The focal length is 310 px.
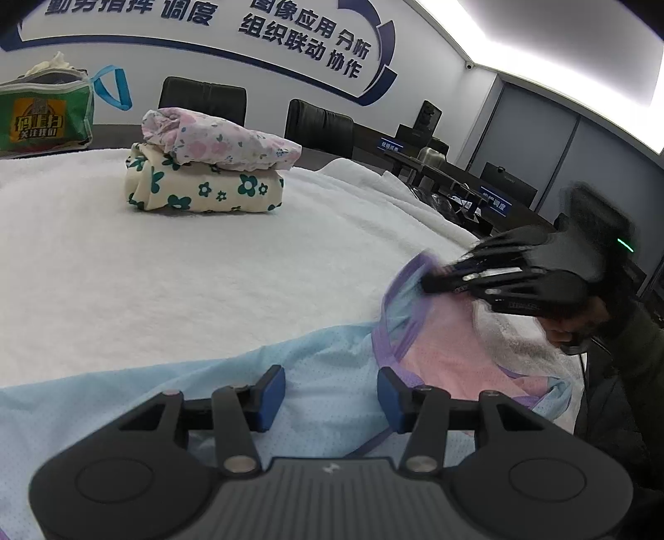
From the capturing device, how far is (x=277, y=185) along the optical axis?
34.6 centimetres

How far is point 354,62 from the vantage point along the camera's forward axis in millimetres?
2418

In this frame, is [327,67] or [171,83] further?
[327,67]

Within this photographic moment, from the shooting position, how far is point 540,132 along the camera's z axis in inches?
118.97

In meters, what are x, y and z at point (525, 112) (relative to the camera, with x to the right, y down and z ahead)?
(2.684, -2.622, 3.070)

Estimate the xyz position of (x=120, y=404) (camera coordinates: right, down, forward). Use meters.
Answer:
(-0.098, 0.048, 0.113)

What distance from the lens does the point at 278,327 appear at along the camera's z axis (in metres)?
0.208

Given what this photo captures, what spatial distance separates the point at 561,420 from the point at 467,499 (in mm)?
297

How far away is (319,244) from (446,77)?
169.92 inches

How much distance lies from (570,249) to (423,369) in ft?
0.580

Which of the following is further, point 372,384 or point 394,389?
point 372,384

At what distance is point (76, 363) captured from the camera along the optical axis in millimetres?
119

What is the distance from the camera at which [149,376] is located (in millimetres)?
131

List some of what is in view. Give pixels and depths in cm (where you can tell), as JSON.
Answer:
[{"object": "white fleecy blanket", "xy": [166, 266], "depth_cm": 21.4}, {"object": "green bag", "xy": [46, 111]}, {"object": "white wall carrying blue lettering", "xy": [290, 38], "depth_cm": 192.6}]

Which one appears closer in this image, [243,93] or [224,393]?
[224,393]

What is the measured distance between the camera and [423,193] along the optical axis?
842mm

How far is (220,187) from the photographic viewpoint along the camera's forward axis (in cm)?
29.1

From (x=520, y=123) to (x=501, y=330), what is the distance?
14.724ft
